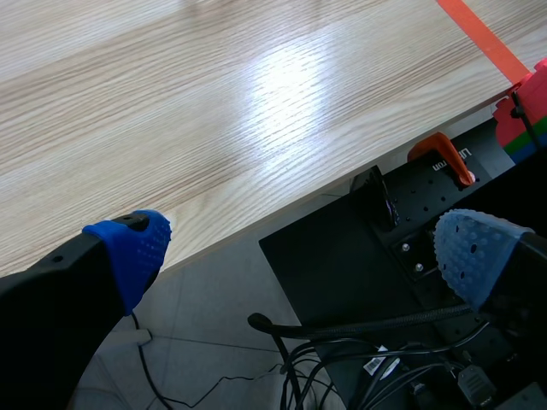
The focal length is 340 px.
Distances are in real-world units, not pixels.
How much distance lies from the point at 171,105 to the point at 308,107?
0.350 feet

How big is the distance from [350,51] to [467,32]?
10.0 cm

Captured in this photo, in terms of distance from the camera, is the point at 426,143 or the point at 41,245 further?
the point at 426,143

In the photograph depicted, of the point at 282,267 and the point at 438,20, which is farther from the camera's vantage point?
the point at 282,267

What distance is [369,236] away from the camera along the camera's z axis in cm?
45.9

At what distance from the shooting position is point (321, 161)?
0.246 metres

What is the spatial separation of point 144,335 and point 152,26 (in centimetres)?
76.2

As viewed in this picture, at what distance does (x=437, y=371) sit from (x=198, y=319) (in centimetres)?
63.4

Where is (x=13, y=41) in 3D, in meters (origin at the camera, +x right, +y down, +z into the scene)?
(-0.224, -0.145, 0.284)

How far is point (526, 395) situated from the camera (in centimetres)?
36.6

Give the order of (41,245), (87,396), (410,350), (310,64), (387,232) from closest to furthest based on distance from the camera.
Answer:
(41,245)
(310,64)
(410,350)
(387,232)
(87,396)

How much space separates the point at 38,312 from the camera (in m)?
0.064

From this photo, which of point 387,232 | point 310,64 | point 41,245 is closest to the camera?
point 41,245

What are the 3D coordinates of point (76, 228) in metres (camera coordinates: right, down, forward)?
(-0.140, 0.012, 0.234)

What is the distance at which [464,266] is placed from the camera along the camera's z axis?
0.318 ft

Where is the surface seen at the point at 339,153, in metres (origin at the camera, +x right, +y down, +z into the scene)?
(0.047, -0.043, 0.248)

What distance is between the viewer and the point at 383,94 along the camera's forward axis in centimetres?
26.2

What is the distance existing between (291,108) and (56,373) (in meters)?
0.228

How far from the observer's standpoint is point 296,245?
0.463 m

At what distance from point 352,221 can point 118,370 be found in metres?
0.751

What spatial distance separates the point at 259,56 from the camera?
27.4 centimetres

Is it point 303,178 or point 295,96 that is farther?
point 295,96

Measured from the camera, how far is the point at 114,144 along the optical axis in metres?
0.253
